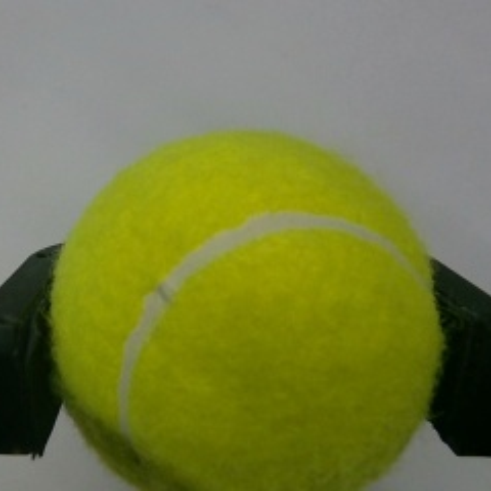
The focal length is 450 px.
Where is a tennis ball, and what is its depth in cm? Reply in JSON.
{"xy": [248, 340], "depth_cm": 5.6}
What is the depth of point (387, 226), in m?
0.065
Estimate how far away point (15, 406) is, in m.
0.069
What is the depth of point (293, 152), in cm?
6.8
